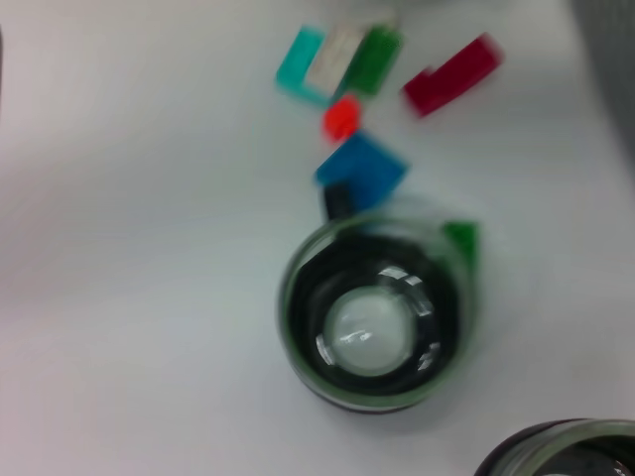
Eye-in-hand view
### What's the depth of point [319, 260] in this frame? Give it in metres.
0.24 m

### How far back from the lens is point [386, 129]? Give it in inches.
12 in

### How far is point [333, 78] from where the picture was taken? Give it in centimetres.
28 cm

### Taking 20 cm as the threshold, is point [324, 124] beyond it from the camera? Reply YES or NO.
YES

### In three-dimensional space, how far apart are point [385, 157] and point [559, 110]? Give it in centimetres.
9 cm

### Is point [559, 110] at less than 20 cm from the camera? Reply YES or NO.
NO

